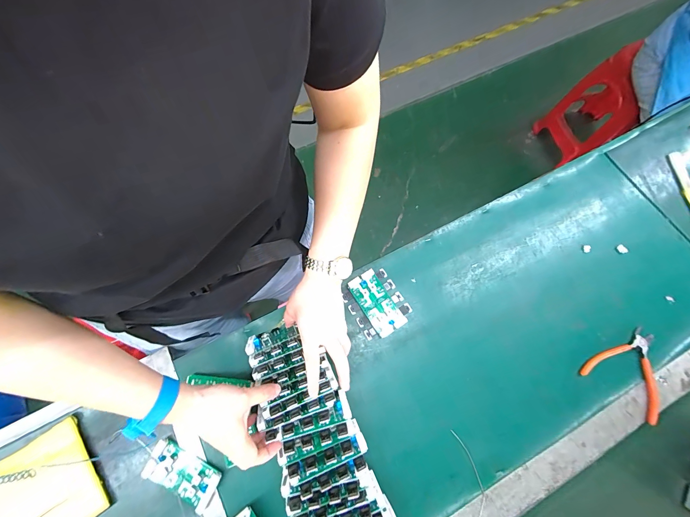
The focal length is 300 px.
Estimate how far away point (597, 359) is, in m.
0.48
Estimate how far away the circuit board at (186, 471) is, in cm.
43.7
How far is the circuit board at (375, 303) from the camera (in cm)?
51.8
